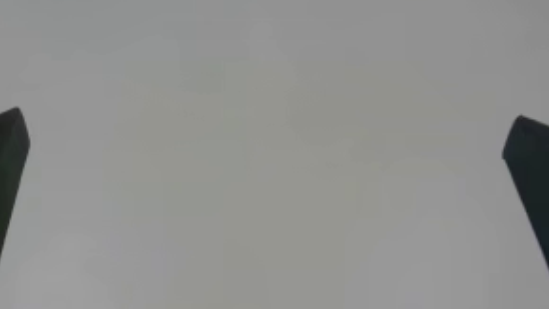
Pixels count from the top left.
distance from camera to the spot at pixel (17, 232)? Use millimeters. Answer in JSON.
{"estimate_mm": 276}

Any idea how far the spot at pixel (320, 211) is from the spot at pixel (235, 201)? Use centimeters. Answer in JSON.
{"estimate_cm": 4.1}

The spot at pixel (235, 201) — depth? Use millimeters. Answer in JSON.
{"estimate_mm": 298}

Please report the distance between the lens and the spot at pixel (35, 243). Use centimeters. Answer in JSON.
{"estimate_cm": 27.2}

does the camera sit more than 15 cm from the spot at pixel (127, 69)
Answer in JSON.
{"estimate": true}

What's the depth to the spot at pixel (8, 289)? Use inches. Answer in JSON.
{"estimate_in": 10.0}

